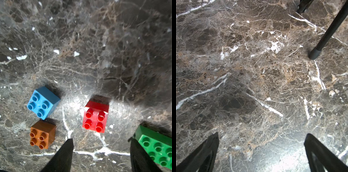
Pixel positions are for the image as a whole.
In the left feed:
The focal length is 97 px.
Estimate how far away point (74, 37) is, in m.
0.125
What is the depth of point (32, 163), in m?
0.204
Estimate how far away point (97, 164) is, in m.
0.177
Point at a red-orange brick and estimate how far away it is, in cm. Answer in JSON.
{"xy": [95, 117], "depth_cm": 12.9}
